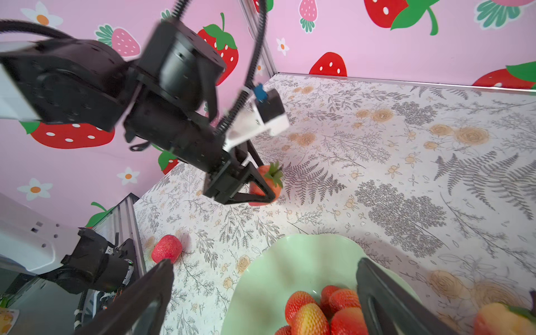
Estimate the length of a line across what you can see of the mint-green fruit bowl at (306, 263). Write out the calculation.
Physical span ≈ 18.6 cm
Edges: (226, 314), (355, 243)
Apparent span = √((355 - 226)² + (314 - 243)²) = 147 px
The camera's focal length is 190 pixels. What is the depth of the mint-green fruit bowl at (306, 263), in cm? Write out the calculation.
Distance from the camera = focal length × physical span / apparent span = 190 × 18.6 / 147 = 24.0 cm
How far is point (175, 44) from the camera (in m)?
0.165
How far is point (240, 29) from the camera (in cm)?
72.7
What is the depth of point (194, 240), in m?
0.428
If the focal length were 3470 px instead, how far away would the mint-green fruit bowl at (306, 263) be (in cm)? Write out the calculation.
Distance from the camera = focal length × physical span / apparent span = 3470 × 18.6 / 147 = 439.1 cm
